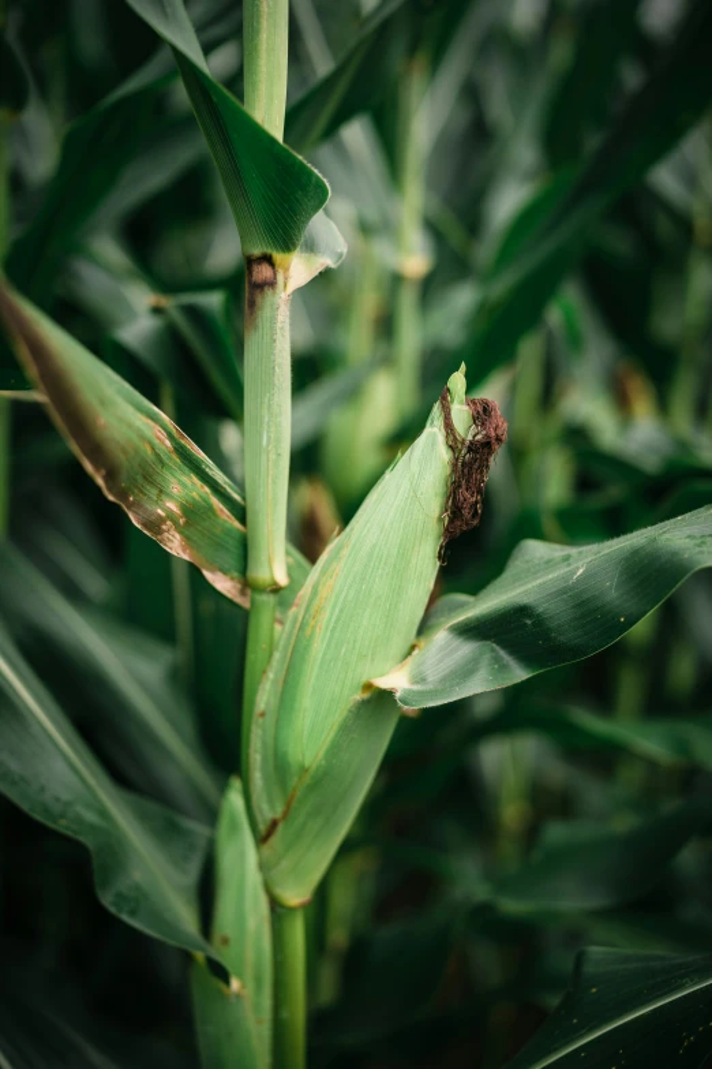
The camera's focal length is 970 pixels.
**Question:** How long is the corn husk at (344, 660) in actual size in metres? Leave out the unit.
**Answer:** 0.240

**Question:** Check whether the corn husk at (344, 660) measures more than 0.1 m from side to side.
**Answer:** No

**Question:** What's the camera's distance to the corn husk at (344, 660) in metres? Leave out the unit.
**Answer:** 0.420

